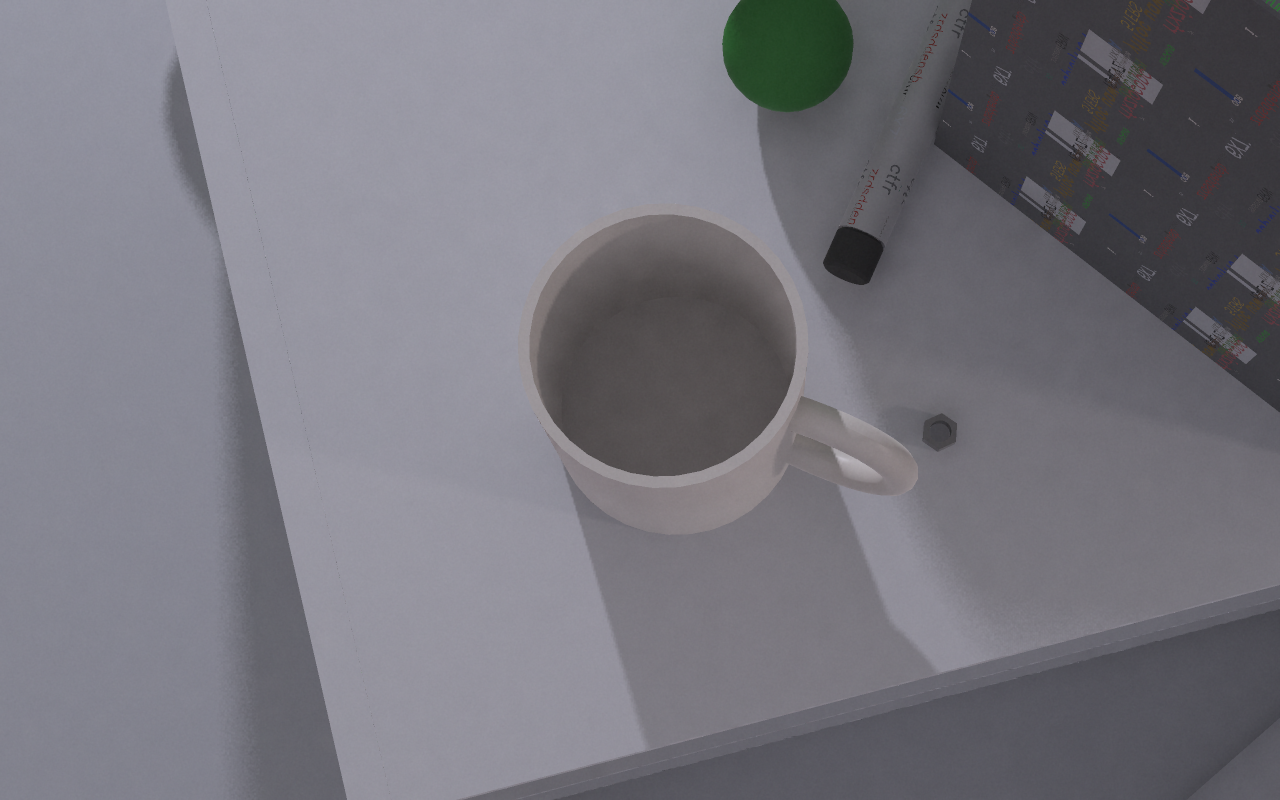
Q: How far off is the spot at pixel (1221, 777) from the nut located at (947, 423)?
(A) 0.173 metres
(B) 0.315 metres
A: B
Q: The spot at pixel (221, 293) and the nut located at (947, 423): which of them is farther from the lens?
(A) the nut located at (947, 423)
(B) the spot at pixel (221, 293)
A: B
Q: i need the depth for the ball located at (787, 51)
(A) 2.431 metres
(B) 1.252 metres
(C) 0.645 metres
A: C
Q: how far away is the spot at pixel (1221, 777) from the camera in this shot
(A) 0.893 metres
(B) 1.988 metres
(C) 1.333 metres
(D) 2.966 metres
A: A
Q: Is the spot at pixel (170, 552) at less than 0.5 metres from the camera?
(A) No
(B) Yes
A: A
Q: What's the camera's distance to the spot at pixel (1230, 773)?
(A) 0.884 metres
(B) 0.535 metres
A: A
